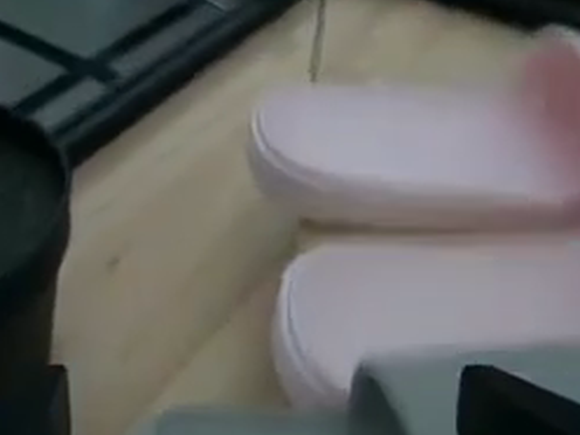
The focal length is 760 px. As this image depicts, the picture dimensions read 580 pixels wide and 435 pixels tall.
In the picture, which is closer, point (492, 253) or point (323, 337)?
point (323, 337)

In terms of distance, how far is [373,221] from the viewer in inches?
12.63

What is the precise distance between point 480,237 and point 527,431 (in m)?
0.230

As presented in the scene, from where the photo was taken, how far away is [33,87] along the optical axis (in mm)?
2196

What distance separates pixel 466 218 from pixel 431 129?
5.1cm

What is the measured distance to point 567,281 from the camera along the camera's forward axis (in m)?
0.290

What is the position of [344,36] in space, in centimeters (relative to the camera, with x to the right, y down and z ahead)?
(3.8, -13.1, 57.1)

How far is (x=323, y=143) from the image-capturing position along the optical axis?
0.331m

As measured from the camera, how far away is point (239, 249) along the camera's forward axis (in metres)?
0.393

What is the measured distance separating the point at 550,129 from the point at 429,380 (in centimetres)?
18.0

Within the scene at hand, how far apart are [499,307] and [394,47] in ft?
1.064

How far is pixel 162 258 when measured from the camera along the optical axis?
383 mm

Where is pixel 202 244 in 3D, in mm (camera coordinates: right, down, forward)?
(-47, 14, 394)

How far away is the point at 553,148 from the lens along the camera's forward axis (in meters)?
0.326

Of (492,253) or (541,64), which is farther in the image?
(541,64)

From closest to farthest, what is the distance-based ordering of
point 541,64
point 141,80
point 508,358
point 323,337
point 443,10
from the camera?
point 508,358, point 323,337, point 541,64, point 141,80, point 443,10

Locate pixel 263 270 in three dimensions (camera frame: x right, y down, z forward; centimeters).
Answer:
(-1.5, 2.7, 38.5)

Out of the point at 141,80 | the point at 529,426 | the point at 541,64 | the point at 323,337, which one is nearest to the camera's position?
the point at 529,426

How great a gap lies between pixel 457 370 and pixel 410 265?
100mm

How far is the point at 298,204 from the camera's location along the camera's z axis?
31.7cm

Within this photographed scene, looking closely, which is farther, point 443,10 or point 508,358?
point 443,10

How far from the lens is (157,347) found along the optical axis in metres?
0.340

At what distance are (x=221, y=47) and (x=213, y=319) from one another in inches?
9.65
